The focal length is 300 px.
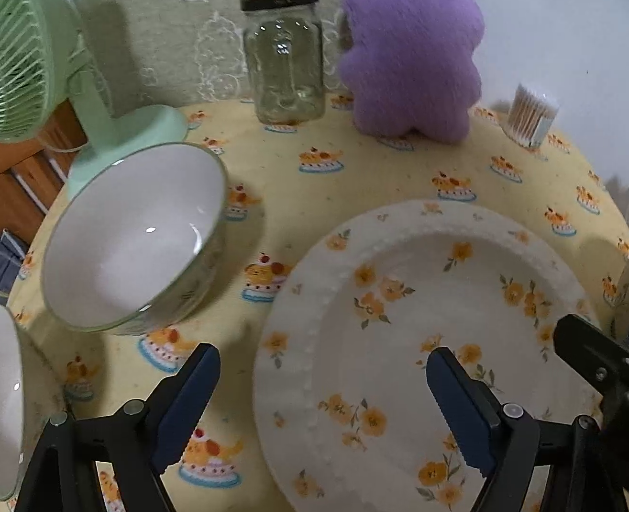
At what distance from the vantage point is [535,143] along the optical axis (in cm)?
25.8

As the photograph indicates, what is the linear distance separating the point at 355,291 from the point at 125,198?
160 mm

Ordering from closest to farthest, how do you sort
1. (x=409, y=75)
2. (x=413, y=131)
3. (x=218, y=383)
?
(x=218, y=383)
(x=409, y=75)
(x=413, y=131)

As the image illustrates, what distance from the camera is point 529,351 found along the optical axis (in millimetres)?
137

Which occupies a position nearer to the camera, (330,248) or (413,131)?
(330,248)

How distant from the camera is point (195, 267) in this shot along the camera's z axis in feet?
0.382

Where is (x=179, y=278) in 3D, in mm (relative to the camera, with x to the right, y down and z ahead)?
(-54, 9, 109)

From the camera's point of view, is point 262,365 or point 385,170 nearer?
point 262,365

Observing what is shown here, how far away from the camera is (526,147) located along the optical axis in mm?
266

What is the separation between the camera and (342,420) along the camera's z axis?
0.122 m

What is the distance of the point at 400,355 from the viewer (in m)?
0.150

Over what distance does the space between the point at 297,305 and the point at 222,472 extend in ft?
0.338

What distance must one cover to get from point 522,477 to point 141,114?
1.444 ft

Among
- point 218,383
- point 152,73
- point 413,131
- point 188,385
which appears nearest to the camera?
point 188,385

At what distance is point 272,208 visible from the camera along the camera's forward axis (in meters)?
0.219

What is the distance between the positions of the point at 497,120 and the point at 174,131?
15.44 inches

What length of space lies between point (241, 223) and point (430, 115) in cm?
19.1

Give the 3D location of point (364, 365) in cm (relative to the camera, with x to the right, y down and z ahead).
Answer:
(2.6, 5.7, 14.4)

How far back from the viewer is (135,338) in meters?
0.165

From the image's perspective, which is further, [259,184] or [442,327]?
[259,184]

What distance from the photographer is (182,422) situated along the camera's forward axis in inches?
2.90

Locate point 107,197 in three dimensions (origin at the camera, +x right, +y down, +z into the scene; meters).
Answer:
(-0.139, -0.040, 0.159)

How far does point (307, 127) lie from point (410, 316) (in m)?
0.213
